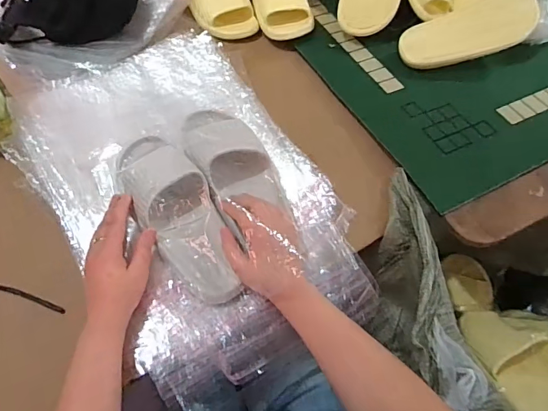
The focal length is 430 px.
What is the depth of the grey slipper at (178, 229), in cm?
55.1
